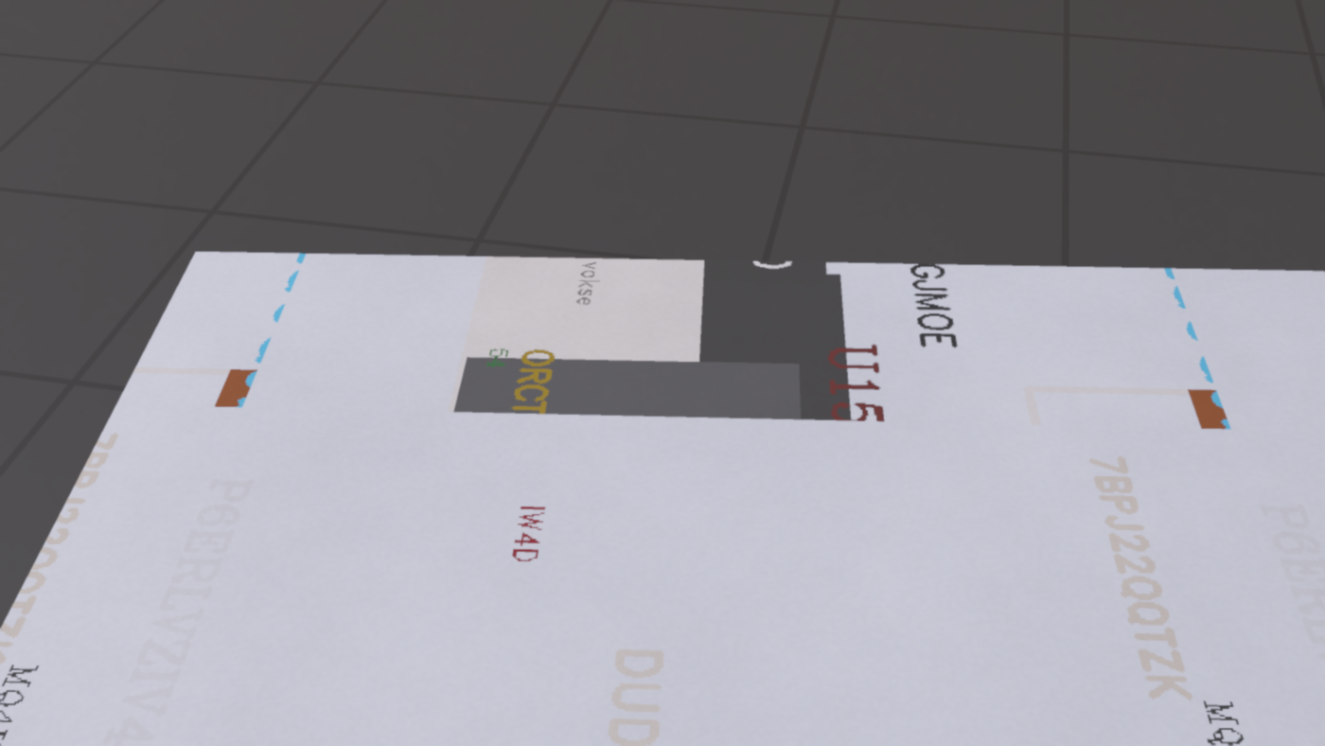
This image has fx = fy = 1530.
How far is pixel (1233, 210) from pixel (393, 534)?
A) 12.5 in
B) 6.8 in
B)
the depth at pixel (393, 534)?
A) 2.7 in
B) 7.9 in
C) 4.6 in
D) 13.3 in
B)
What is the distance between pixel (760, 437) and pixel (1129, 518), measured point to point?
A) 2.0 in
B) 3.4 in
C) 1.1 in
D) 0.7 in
A)
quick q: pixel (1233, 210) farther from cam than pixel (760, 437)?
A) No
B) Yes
B)
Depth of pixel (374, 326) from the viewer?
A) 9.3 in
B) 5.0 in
A)
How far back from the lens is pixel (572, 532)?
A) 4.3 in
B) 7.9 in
B)
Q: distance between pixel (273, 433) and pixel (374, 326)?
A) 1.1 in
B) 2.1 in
A)
